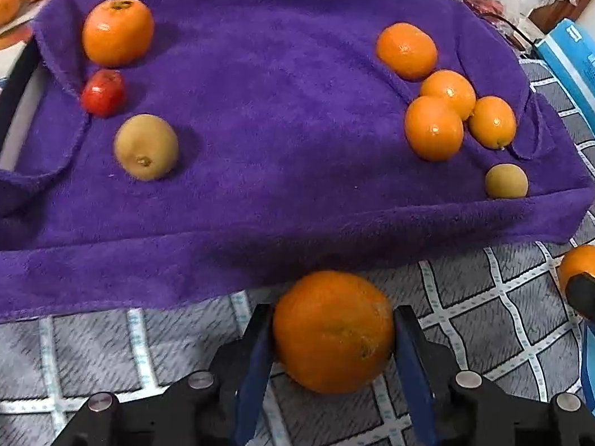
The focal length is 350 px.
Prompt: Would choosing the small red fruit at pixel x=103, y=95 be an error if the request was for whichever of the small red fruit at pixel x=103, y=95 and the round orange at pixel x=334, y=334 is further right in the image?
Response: Yes.

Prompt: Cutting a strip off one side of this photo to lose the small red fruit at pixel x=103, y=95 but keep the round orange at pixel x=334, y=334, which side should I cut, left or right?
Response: Left.

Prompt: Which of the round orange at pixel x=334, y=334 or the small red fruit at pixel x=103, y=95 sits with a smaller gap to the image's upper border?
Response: The small red fruit.

